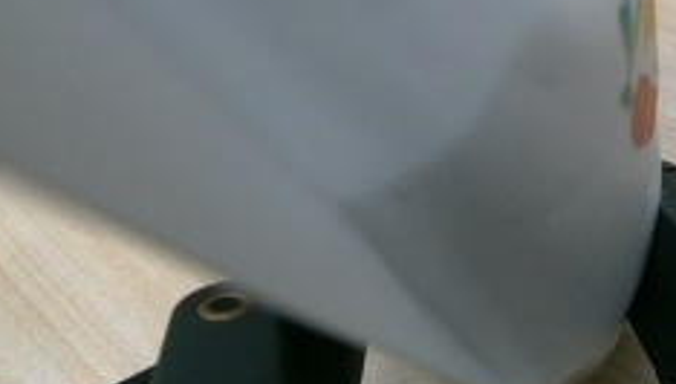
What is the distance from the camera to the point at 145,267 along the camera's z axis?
0.480 feet

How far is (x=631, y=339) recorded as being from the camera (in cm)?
8.4

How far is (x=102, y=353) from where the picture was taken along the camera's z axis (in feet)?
0.456

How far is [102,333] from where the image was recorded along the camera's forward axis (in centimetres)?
14.2

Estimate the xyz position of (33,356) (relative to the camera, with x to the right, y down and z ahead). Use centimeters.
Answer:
(-6.2, 3.4, 14.5)

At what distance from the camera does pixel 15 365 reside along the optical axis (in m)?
0.145

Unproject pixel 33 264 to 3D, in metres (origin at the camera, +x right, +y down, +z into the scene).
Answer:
(-0.069, 0.016, 0.158)

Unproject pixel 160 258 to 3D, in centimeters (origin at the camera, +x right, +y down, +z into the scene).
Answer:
(-3.8, 1.4, 14.6)

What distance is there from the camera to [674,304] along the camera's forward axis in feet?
0.243

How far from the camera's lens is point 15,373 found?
0.144m

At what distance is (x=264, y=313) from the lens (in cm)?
7.2

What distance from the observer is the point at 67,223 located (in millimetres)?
161
